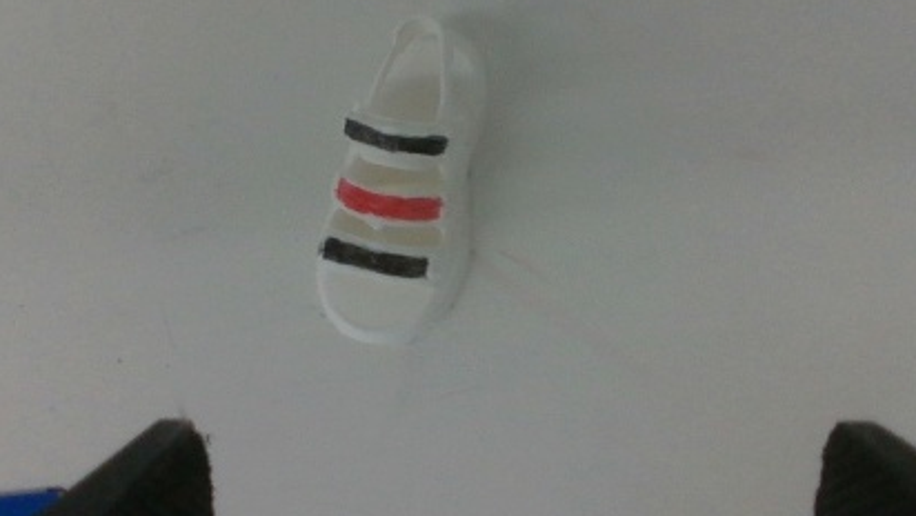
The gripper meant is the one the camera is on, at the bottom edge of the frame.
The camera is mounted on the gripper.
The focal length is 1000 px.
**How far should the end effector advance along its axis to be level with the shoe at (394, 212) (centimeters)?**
I'd say 24.1 centimeters.

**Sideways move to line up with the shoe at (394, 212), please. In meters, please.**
It comes to 0.029 meters to the left.

